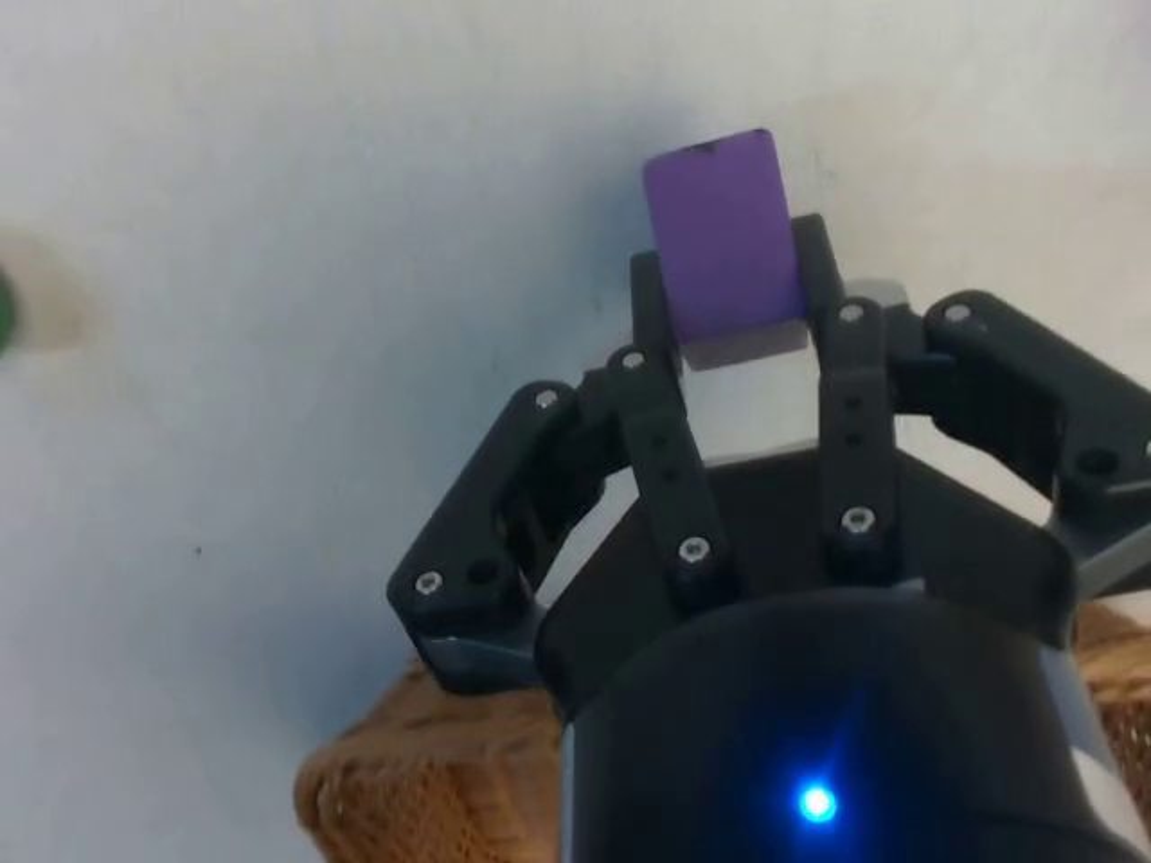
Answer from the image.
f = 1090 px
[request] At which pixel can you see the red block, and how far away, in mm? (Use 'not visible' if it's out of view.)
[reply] not visible
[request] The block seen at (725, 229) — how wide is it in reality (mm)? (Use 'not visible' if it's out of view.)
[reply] about 24 mm
